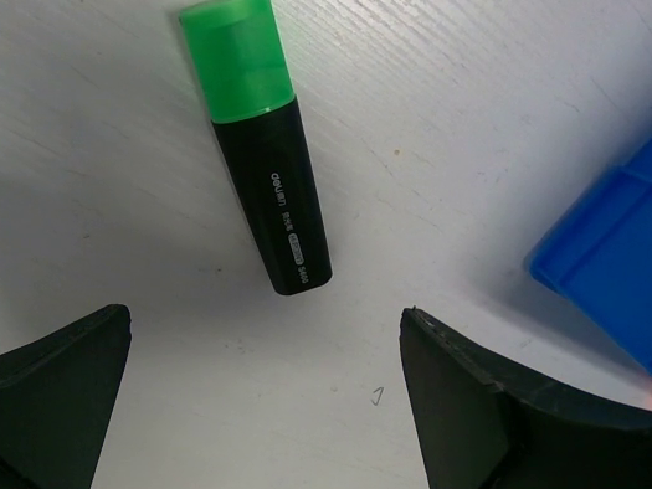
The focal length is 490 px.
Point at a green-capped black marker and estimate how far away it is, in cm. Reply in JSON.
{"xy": [230, 29], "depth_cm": 13.4}
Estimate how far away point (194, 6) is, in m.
0.137
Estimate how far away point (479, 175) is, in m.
0.188
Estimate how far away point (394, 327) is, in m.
0.223
